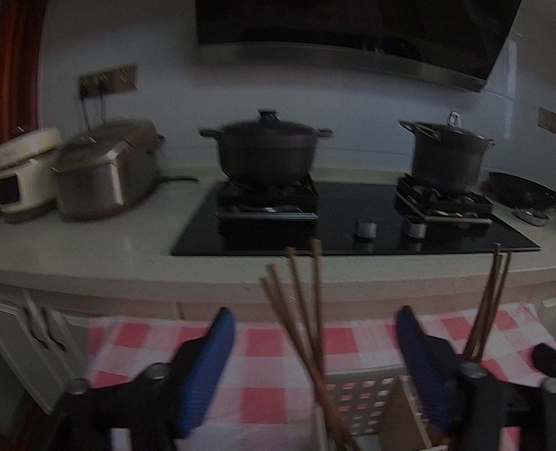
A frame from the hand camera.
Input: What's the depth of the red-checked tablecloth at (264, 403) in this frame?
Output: In camera coordinates, the red-checked tablecloth at (264, 403) has a depth of 0.328 m.
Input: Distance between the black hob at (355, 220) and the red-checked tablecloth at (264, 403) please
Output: The 3D distance between the black hob at (355, 220) and the red-checked tablecloth at (264, 403) comes to 0.353 m.
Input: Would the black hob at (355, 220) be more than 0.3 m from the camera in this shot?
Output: Yep.
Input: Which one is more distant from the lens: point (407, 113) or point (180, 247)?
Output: For point (407, 113) versus point (180, 247), the deeper object is point (407, 113).
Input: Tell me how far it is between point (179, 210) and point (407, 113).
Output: Point (407, 113) lies at a distance from point (179, 210) of about 0.778 m.
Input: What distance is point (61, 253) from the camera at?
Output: In this image, the depth of point (61, 253) is roughly 0.485 m.
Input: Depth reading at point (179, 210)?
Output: The distance between the lens and point (179, 210) is 0.679 m.
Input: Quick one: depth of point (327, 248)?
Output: The camera's distance to point (327, 248) comes out to 0.507 m.
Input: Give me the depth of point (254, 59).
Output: Relative to the camera, point (254, 59) sits at a depth of 0.761 m.
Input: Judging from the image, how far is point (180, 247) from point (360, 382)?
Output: The direct distance between point (180, 247) and point (360, 382) works out to 0.382 m.
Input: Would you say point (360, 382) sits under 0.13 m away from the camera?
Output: Nope.
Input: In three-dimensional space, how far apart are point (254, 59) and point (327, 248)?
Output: A string stretched from point (254, 59) to point (327, 248) would measure 0.600 m.
